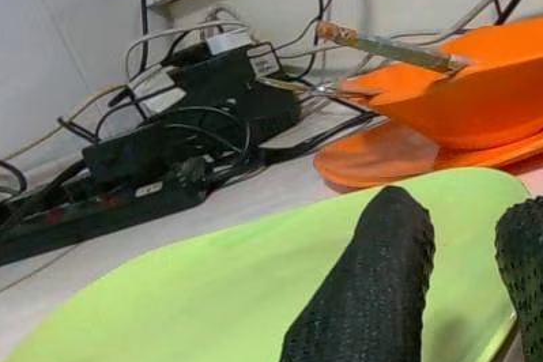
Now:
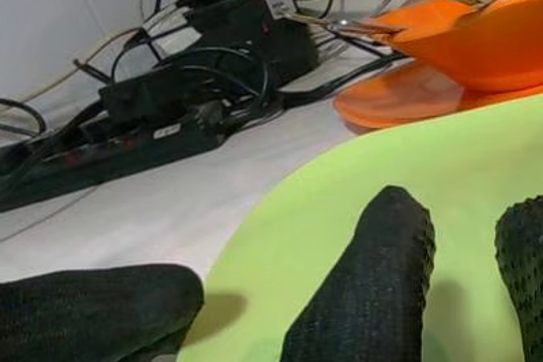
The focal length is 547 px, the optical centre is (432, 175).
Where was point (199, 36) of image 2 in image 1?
[183, 94]
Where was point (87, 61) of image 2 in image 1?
[72, 119]
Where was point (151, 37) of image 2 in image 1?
[136, 95]
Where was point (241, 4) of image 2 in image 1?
[225, 63]
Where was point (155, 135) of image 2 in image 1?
[137, 193]
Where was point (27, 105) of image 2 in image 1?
[9, 163]
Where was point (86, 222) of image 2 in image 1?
[65, 282]
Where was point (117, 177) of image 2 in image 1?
[98, 235]
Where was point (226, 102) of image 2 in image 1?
[209, 158]
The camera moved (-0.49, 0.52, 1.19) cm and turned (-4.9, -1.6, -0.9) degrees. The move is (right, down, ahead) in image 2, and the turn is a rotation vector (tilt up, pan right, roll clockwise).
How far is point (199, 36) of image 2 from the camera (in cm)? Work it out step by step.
Match in image 1: (183, 94)
Lens distortion: small
With the camera's turn undone = (183, 94) rotated by (4.9, 1.6, 0.9) degrees = (199, 43)
Disparity in y = 43 - 36 = 7 px, too small to triangulate
Estimated depth ≈ 62.6 cm
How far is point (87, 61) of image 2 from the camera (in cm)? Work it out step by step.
Match in image 1: (72, 119)
Lens distortion: small
With the camera's turn undone = (72, 119) rotated by (4.9, 1.6, 0.9) degrees = (90, 67)
Disparity in y = 67 - 61 = 6 px, too small to triangulate
Estimated depth ≈ 64.6 cm
